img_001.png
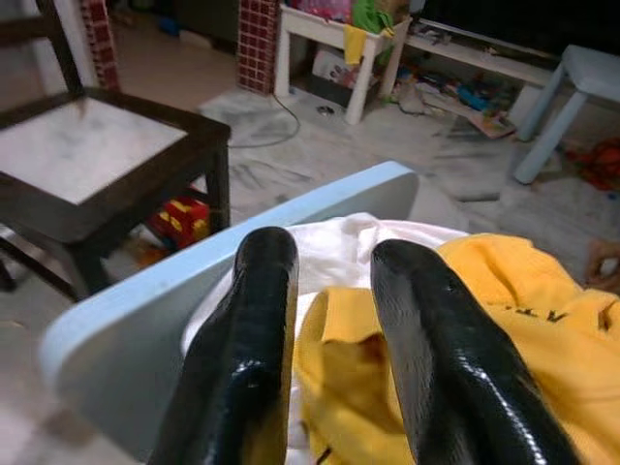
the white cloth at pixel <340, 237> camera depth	0.34 m
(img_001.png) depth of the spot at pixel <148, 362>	0.29 m
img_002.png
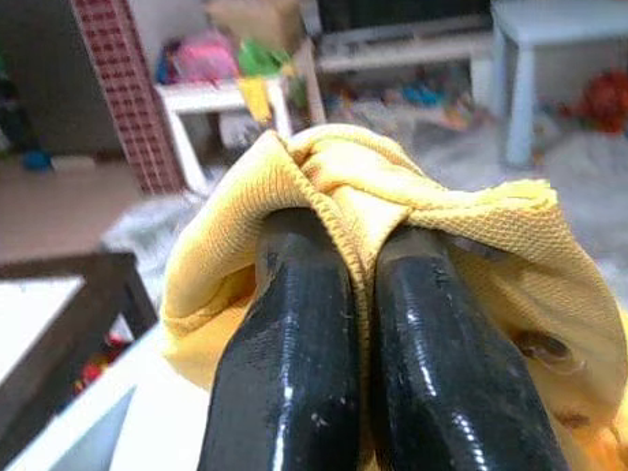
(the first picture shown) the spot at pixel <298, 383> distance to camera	0.23 m
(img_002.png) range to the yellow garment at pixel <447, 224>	0.08 m
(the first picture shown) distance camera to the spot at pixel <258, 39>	1.65 m
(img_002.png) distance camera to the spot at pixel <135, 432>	0.39 m
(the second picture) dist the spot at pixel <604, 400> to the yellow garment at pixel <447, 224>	0.06 m
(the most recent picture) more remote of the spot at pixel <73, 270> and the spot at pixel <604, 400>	The spot at pixel <73, 270>
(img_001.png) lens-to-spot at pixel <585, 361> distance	0.22 m
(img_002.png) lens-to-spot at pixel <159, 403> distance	0.40 m
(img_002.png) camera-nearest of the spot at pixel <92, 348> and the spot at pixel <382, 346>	The spot at pixel <382, 346>
